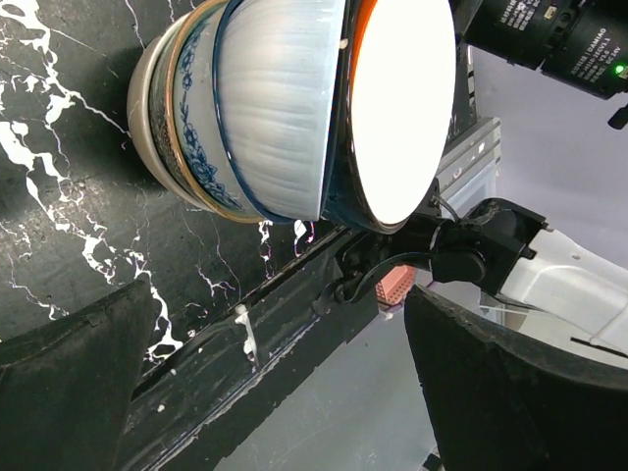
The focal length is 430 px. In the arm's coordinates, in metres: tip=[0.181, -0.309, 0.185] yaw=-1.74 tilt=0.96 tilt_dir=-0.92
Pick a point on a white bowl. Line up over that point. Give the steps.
White bowl: at (278, 46)
Where the gripper would land: (92, 223)
Error right in the picture ≈ 0.023 m
Error up in the picture ≈ 0.087 m
Picture right, in the arm's axes = (cos(yaw), sin(yaw)) = (cos(-1.74), sin(-1.74)) = (-0.168, -0.986)
Picture up, in the arm's axes = (-sin(yaw), cos(yaw)) = (0.986, -0.168)
Move = error right × picture right + error up × picture up = 0.023 × (-0.168, -0.986) + 0.087 × (0.986, -0.168) = (0.082, -0.037) m
Target = tip + move = (0.181, -0.309) + (0.082, -0.037) = (0.263, -0.346) m
Distance to move = √(0.082² + (-0.037)²) = 0.090 m
Lined up before moving (within 0.02 m)? 0.090 ≥ 0.02, so no
